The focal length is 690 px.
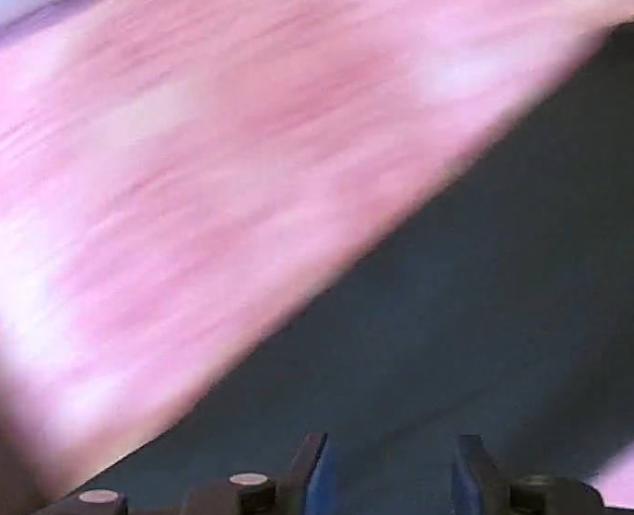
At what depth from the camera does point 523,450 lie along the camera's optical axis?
22.1cm

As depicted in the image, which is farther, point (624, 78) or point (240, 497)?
point (624, 78)

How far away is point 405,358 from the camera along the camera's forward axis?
0.257 m

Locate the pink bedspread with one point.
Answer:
[189, 139]

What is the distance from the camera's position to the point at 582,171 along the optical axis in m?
0.271

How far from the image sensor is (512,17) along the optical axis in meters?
0.331

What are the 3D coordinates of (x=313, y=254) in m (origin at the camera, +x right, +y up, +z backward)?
(-0.001, 0.001, -0.300)

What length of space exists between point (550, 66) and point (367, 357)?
163 millimetres

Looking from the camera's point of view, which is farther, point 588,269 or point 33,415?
point 33,415

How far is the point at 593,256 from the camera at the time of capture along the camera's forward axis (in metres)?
0.249

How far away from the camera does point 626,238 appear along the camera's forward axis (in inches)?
9.75

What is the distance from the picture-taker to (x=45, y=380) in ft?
1.037

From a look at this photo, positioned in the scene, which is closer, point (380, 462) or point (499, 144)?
point (380, 462)

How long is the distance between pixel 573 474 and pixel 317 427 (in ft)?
0.312

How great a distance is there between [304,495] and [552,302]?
6.56 inches

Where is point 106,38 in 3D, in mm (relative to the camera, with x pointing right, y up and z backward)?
(-148, 152, -449)

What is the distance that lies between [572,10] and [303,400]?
23.2cm

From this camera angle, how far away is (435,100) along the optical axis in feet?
1.052
